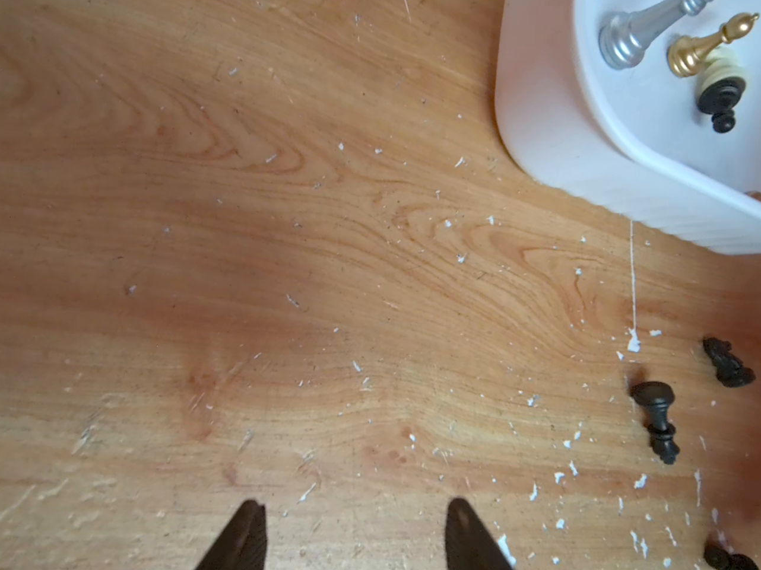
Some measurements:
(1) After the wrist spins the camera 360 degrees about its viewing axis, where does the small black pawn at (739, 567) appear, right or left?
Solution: right
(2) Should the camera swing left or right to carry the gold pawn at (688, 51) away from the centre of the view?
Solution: left
